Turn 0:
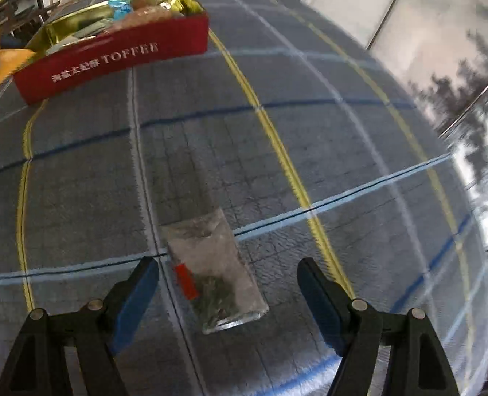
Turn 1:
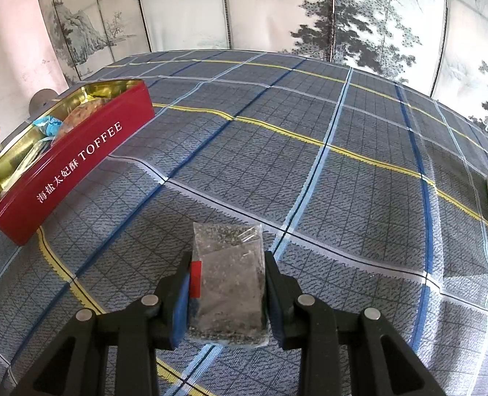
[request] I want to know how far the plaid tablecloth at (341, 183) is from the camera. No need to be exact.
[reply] 0.17 meters
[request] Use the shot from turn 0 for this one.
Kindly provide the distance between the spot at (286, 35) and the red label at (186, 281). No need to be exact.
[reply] 0.37 meters
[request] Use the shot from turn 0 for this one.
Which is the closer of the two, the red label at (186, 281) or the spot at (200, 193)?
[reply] the red label at (186, 281)
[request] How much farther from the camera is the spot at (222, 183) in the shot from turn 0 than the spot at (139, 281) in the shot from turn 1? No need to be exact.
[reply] 0.04 meters
